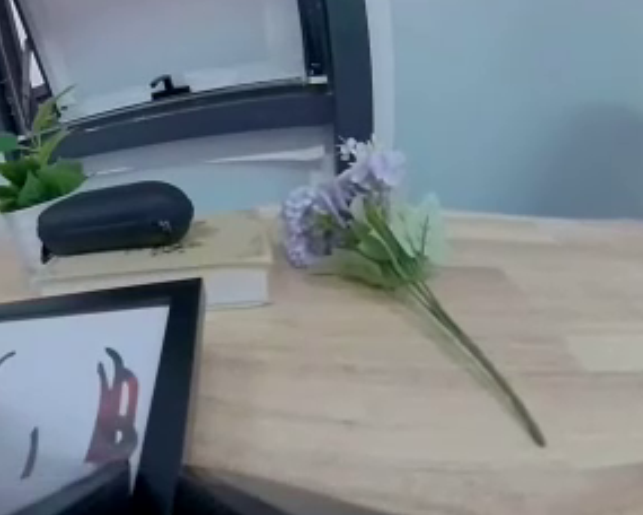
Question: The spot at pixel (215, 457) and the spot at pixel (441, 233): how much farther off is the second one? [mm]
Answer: 176

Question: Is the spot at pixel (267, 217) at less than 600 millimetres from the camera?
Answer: Yes.

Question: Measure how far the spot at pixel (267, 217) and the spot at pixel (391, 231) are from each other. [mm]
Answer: 226

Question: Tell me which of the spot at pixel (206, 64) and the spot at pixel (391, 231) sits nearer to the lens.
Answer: spot at pixel (391, 231)

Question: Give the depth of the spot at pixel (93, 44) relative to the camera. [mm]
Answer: 760

